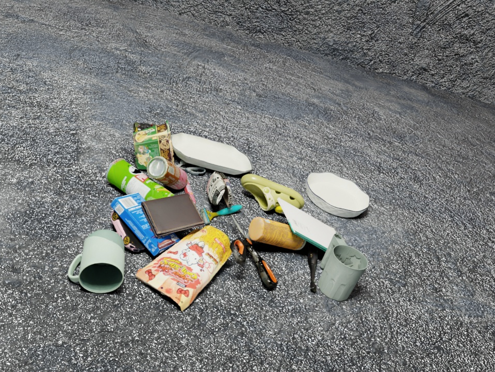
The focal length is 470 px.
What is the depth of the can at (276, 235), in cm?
116.5
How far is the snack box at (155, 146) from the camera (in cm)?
133.1
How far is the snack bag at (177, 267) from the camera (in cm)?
101.8
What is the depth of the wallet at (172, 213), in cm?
107.5
